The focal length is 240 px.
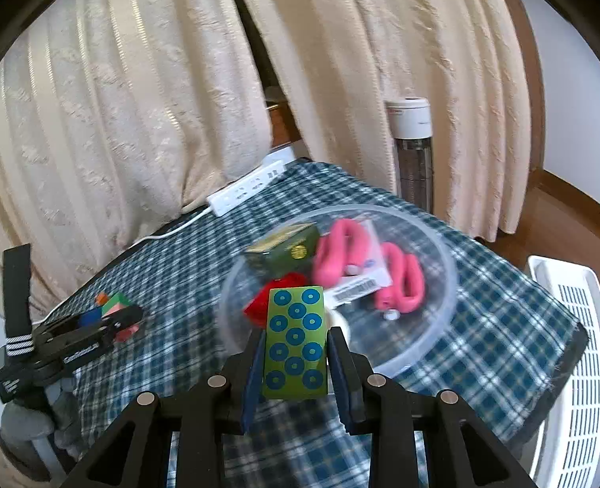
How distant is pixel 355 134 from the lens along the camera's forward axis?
1.719 ft

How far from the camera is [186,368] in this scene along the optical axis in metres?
0.211

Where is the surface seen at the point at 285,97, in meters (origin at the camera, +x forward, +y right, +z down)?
(0.517, -0.034, -0.357)

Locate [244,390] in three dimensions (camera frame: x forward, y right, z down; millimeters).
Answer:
(67, -18, 47)

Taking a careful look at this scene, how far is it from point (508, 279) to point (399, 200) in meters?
0.193

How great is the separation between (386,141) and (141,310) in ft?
1.800

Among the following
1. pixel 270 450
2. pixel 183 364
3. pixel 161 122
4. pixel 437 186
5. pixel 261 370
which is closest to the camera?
pixel 261 370

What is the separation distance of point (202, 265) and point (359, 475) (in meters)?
0.342

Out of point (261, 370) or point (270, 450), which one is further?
point (270, 450)

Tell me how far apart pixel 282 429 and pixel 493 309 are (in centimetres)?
20.3

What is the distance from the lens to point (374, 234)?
8.78 inches

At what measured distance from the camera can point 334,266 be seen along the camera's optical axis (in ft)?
0.606

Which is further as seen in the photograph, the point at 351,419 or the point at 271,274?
the point at 271,274

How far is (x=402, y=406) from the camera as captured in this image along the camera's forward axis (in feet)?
0.183

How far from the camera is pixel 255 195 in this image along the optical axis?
511 millimetres

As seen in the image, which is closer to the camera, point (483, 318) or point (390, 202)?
point (483, 318)

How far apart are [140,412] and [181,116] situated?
0.568 meters

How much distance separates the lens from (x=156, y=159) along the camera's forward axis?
16.78 inches

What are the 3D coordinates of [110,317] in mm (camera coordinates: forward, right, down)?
(163, -171, 61)

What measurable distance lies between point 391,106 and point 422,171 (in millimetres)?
210

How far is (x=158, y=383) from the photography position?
0.660 feet

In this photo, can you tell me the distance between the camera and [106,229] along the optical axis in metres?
0.482

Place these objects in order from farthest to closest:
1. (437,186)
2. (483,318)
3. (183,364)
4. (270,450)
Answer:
(437,186) > (183,364) > (483,318) > (270,450)
